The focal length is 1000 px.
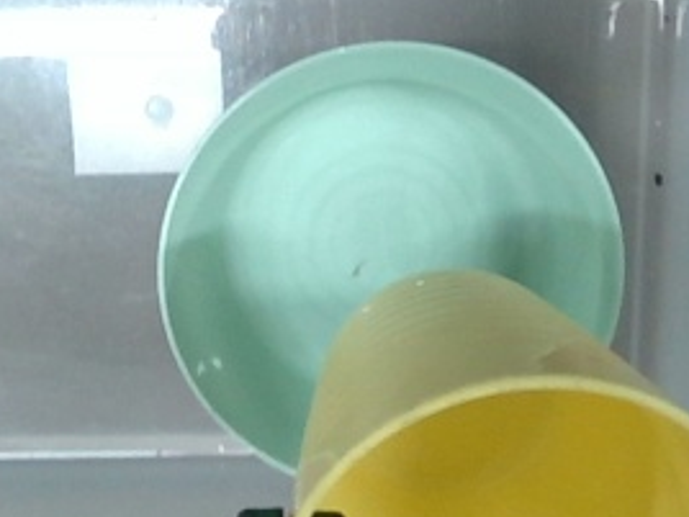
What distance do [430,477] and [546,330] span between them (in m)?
0.065

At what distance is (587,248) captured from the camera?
0.270 meters

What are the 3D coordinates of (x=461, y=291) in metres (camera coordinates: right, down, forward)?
(0.025, 0.007, 0.218)

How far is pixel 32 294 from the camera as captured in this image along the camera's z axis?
0.306 m

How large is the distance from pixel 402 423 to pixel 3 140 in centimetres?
20.0

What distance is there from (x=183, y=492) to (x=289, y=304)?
0.065 metres

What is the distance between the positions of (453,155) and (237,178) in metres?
0.064

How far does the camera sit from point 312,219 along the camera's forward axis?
0.301 meters

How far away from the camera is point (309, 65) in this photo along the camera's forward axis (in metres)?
0.257

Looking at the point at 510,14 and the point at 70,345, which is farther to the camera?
the point at 70,345

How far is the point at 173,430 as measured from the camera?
1.040 ft

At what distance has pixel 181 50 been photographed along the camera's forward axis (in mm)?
290

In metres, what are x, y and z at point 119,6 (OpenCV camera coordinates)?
(-0.065, -0.073, 0.287)

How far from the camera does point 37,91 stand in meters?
0.293

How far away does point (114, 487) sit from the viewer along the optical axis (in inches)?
12.00

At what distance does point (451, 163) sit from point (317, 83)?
4.9cm

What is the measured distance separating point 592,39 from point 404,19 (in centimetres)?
5.5

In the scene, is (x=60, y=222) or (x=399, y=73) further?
(x=60, y=222)

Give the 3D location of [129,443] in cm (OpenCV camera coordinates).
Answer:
(-6.8, 5.9, 31.8)

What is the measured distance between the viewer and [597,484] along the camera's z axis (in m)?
0.206
